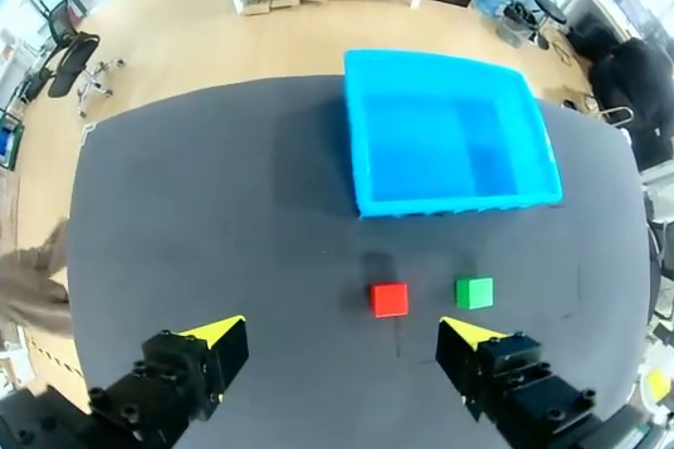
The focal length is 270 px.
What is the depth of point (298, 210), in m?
0.270
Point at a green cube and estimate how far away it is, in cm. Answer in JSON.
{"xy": [473, 291], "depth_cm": 23.4}
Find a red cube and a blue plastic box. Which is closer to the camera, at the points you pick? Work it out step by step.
Red cube: pixel (389, 297), depth ~ 23.2 cm
Blue plastic box: pixel (448, 131), depth ~ 28.6 cm
Depths: 23.2 < 28.6
Answer: red cube
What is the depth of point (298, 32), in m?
1.139
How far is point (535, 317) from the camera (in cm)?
26.0
